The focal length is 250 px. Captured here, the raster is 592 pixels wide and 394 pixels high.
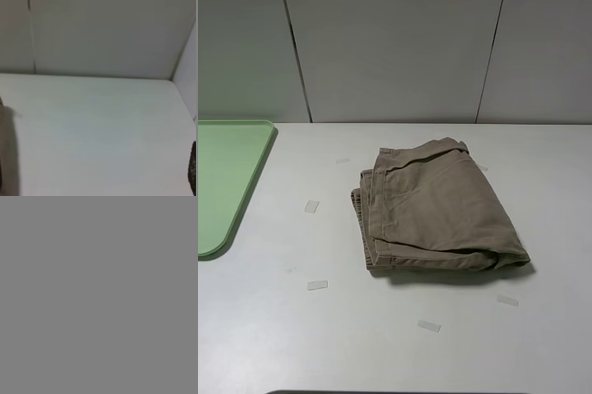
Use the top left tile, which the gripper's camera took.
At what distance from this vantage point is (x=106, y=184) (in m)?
0.46

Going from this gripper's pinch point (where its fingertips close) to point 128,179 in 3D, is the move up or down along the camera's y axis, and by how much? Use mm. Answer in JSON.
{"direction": "down", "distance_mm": 124}

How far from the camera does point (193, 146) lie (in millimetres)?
119

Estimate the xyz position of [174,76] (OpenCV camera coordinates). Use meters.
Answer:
(0.228, -0.064, 0.751)

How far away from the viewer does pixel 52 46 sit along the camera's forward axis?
2.097ft

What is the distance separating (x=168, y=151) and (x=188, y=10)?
0.34m

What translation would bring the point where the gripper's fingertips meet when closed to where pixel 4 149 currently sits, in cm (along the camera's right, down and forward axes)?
(-17.6, 6.6, 34.0)

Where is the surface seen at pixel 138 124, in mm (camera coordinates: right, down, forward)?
(97, 64, 592)

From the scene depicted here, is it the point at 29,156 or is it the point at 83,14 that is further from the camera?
the point at 83,14

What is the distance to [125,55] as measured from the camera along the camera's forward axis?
68.9 centimetres

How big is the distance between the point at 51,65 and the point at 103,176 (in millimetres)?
350

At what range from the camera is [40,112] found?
58.5 centimetres

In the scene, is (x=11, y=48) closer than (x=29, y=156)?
No

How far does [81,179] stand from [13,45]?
379mm

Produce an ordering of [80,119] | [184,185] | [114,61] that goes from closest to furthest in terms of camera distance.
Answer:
1. [184,185]
2. [80,119]
3. [114,61]

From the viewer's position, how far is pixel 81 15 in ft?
1.94

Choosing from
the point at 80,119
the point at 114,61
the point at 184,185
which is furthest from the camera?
the point at 114,61

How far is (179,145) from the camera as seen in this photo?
1.826 ft

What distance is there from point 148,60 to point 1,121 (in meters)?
0.43

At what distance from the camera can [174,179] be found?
0.49 meters

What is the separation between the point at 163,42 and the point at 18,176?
1.601 ft

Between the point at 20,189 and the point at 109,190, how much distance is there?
6.23 inches

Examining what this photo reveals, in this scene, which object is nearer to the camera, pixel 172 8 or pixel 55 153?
pixel 55 153

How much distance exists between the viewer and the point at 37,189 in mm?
436

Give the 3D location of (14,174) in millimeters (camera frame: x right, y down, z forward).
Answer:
(-154, 141, 450)

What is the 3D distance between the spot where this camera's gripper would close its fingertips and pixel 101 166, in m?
0.39

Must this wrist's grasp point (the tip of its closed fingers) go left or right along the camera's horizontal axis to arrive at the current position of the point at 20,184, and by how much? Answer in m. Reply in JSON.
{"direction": "left", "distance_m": 0.137}
